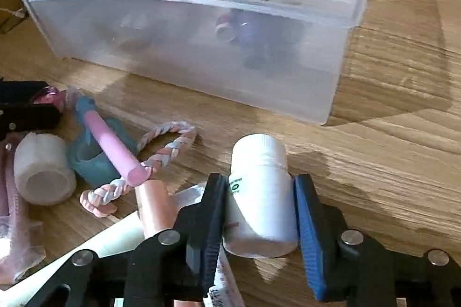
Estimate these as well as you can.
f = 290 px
> How wide does the white pill bottle measure? Roughly is fine.
25 mm, roughly.
> Of the white pill bottle and the white tape roll at pixel [43, 176], which sits deeper in the scene?
I'd go with the white tape roll.
